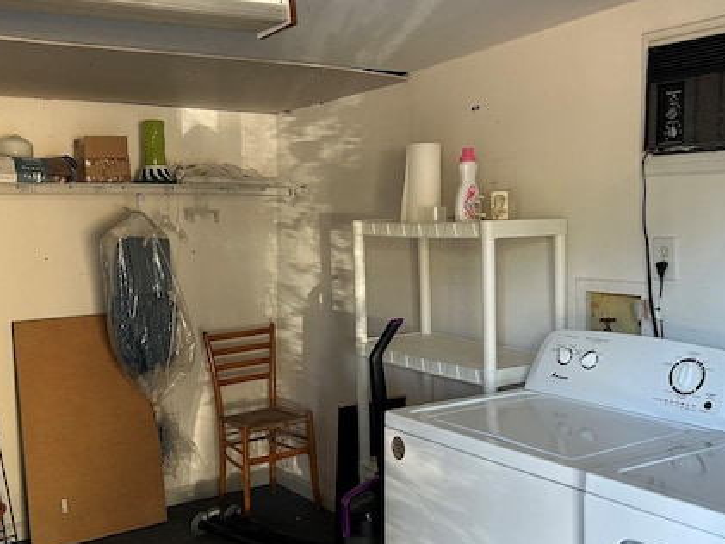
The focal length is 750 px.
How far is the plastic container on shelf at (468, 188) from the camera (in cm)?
242.6
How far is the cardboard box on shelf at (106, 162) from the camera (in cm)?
338.3
